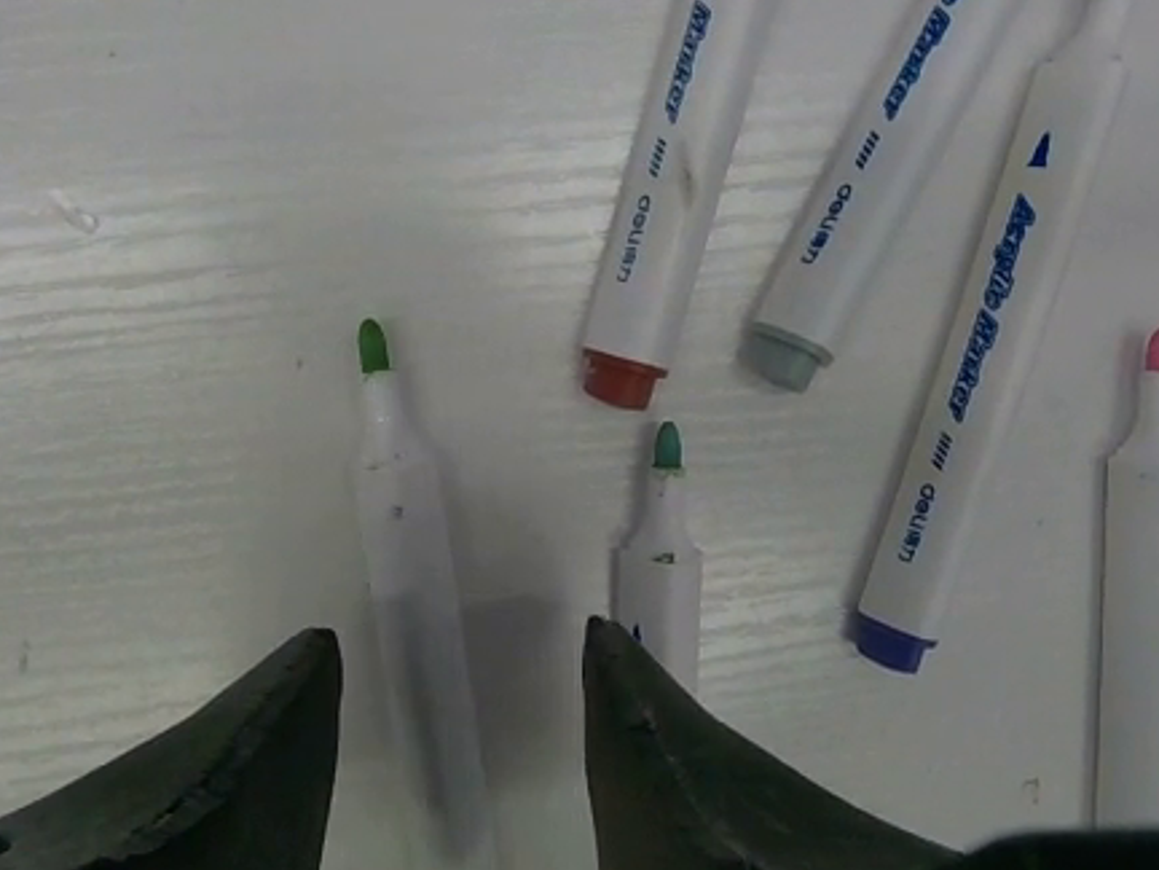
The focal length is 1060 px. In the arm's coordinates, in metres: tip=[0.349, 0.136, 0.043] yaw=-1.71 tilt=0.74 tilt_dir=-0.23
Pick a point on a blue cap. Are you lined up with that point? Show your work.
Blue cap: pixel (894, 648)
Spot straight below the gripper: (455, 630)
Error right in the image ≈ 0.068 m
Error up in the image ≈ -0.004 m
Image right, in the arm's axes = (cos(yaw), sin(yaw)) = (cos(-1.71), sin(-1.71)) = (-0.139, -0.990)
Image up, in the arm's axes = (-sin(yaw), cos(yaw)) = (0.990, -0.139)
Move = error right × image right + error up × image up = 0.068 × (-0.139, -0.990) + (-0.004) × (0.990, -0.139) = (-0.013, -0.067) m
Target = tip + move = (0.349, 0.136) + (-0.013, -0.067) = (0.336, 0.069) m
Distance to move = √((-0.013)² + (-0.067)²) = 0.068 m
Lined up (within 0.02 m)? 0.068 ≥ 0.02, so no
